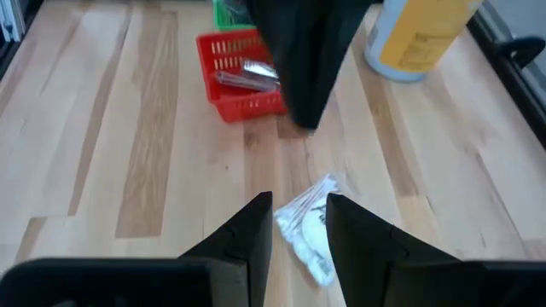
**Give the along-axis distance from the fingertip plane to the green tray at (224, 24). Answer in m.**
0.328m

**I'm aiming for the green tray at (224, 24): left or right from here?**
left

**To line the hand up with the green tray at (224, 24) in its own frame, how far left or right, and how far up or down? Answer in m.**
0.078m to the left; 0.092m up

